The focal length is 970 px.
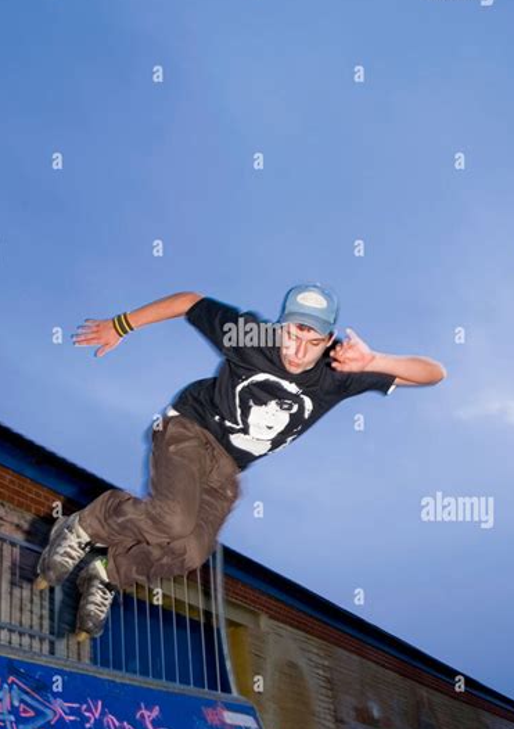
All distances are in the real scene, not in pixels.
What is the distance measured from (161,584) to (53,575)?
507 centimetres

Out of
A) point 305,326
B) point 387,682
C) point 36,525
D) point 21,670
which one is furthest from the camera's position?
point 387,682

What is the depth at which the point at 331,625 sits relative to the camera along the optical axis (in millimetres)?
17077

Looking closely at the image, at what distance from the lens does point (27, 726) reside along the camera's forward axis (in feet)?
20.6

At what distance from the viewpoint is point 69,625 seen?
9473 millimetres

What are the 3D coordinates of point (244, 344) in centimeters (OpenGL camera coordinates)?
(-7, 12, -581)

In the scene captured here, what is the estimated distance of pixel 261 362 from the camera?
580cm

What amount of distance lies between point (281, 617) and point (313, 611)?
50.8 inches

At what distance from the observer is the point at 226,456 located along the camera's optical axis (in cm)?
615

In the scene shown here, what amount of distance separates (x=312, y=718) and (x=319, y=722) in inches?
9.4

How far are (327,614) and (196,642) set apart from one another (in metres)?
5.07

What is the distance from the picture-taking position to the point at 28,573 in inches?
359

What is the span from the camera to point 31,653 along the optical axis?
681 centimetres

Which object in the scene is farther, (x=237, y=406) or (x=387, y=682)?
(x=387, y=682)

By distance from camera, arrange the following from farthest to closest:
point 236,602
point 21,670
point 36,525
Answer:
point 236,602 → point 36,525 → point 21,670

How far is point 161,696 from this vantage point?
8.06 metres

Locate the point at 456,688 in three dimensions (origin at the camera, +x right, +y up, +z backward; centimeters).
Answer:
(461, -747, -2233)

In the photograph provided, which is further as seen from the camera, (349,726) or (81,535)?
(349,726)

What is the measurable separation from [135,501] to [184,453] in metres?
0.47

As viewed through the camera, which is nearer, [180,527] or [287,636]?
[180,527]

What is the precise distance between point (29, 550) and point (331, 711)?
821 centimetres

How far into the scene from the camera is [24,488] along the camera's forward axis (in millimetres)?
10173

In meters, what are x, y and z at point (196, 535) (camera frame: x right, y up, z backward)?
(-0.38, -1.08, -6.08)
